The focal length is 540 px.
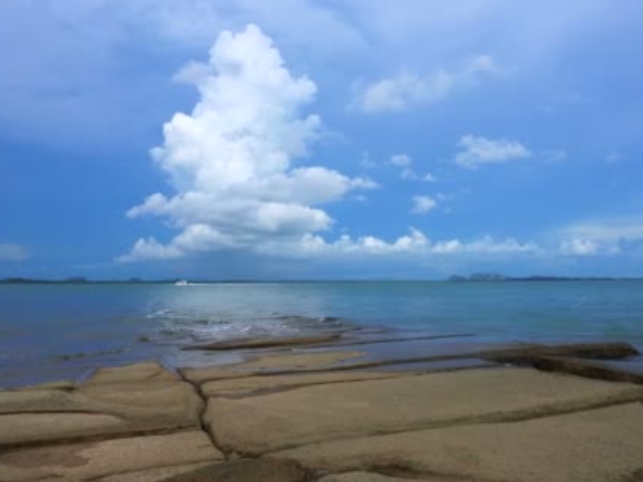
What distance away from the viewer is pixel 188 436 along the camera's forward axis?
6.73 m

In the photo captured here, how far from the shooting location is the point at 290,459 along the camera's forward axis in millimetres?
5551

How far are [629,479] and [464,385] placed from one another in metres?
4.67

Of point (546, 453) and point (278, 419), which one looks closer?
point (546, 453)

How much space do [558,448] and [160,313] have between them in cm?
4295

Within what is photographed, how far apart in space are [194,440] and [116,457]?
36.6 inches

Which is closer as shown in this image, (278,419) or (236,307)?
(278,419)

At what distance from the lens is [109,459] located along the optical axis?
5.85m

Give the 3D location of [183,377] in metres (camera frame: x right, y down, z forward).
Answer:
(-3.01, 3.00, 11.85)

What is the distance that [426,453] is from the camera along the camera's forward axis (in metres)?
5.70

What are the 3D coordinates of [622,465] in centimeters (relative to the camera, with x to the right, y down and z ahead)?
(299, 224, 530)

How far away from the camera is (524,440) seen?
6.12m

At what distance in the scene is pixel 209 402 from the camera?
28.5ft

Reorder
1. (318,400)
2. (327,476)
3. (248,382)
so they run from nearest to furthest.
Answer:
(327,476) → (318,400) → (248,382)

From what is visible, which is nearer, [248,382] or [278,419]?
[278,419]

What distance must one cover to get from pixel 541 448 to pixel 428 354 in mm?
9480

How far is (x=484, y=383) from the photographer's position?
9.71 metres

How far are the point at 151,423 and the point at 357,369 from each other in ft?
20.0

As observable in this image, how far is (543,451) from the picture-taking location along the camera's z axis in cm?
571

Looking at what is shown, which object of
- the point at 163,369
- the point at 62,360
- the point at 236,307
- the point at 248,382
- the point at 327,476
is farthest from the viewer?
the point at 236,307

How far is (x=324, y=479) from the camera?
196 inches

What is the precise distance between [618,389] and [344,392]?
452 cm

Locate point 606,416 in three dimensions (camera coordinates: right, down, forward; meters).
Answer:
(3.88, 2.39, 7.26)
